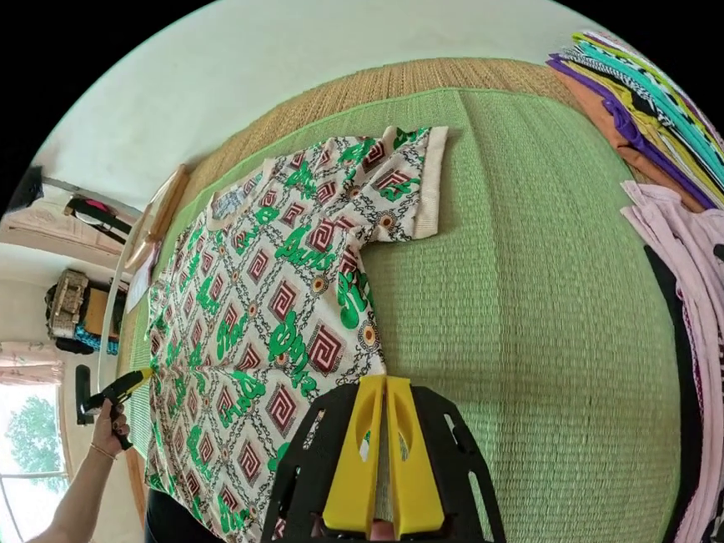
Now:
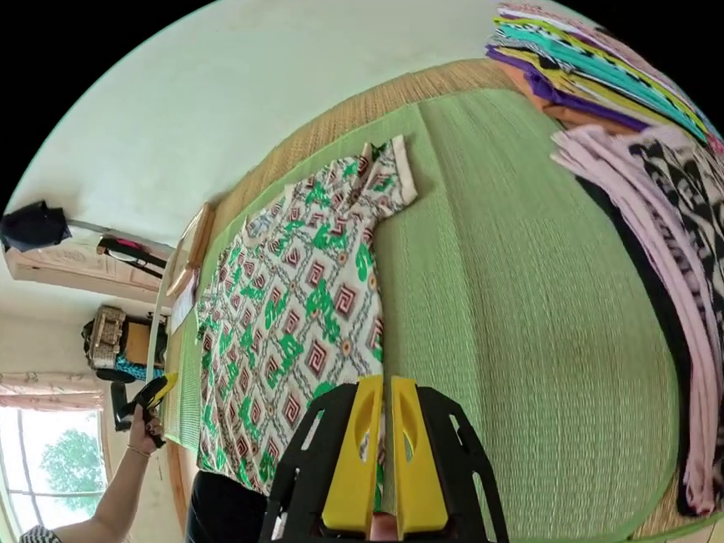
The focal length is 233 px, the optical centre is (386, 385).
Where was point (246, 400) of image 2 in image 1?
[195, 430]
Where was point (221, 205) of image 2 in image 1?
[197, 169]
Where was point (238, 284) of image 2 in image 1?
[193, 280]
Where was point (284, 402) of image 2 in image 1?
[241, 450]
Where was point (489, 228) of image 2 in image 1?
[531, 298]
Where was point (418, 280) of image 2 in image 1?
[423, 351]
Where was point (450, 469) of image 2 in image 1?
on the gripper
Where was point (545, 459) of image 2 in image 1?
out of view
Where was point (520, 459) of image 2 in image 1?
out of view
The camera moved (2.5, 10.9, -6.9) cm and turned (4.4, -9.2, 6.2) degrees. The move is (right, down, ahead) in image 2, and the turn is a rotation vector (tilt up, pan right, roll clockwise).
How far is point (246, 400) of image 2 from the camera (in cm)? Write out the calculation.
In image 1: (195, 430)
Lens distortion: too large to triangulate
Depth by eye ≈ 43.0 cm
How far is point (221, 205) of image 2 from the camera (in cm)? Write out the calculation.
In image 1: (197, 169)
Lens distortion: too large to triangulate
Depth by eye ≈ 68.7 cm
